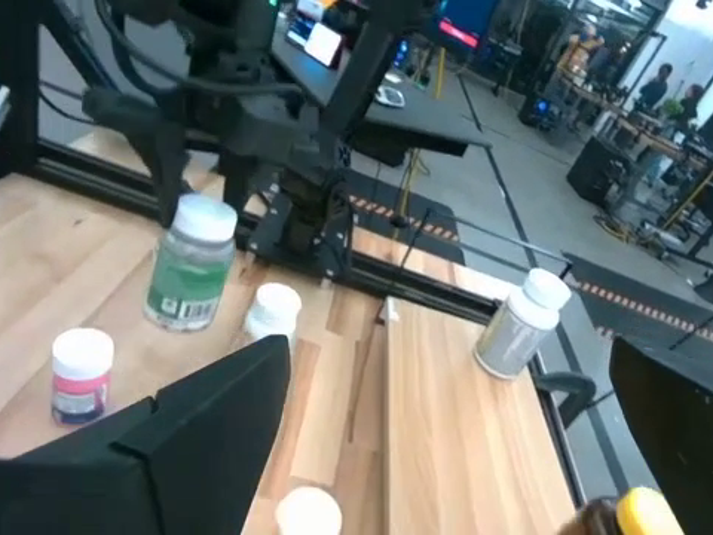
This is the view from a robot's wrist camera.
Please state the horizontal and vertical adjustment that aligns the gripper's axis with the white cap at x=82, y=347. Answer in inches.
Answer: left by 10.2 inches / down by 4.9 inches
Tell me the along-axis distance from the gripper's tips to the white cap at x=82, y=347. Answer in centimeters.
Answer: roughly 22.2 centimeters
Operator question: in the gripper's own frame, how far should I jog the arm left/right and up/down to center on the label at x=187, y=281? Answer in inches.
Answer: left by 7.8 inches / down by 3.8 inches
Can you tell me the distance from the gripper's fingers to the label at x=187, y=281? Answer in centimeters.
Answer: roughly 35.7 centimeters
